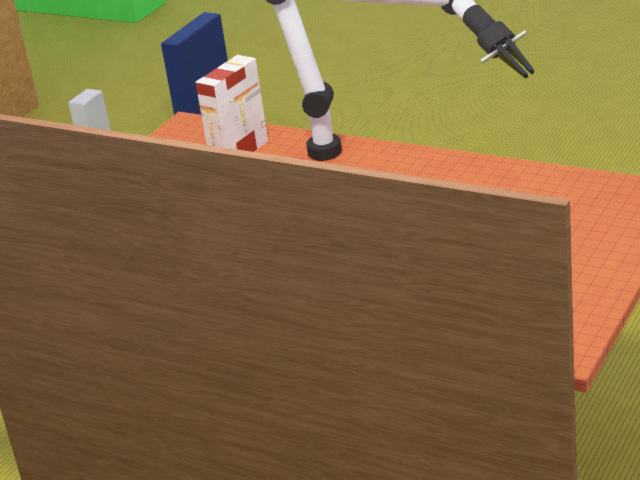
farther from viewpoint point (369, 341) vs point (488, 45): point (488, 45)
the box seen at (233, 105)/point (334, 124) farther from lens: point (334, 124)
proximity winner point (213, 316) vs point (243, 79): point (213, 316)
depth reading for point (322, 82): 3.2 metres
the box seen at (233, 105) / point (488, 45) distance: 0.6 metres
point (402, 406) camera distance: 2.5 metres
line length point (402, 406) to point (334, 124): 2.4 metres
